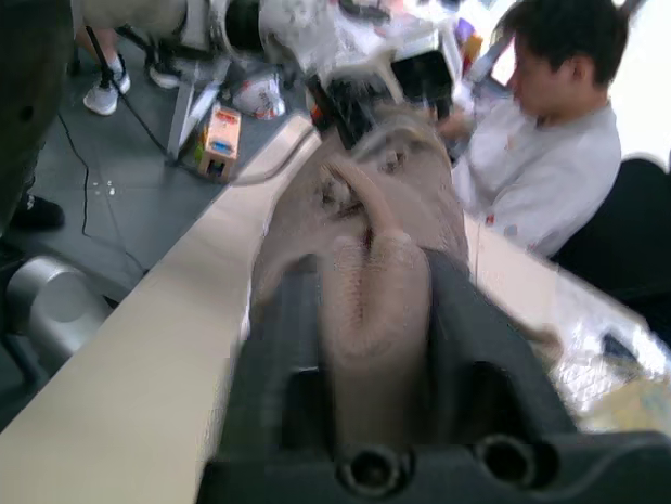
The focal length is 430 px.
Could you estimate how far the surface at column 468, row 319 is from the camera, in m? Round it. 0.06 m
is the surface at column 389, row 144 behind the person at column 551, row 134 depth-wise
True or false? False
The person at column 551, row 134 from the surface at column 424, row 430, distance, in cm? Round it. 92 cm
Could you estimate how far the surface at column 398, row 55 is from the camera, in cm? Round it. 32 cm
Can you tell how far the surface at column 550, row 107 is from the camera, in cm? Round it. 84 cm
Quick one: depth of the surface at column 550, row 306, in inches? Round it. 30 in
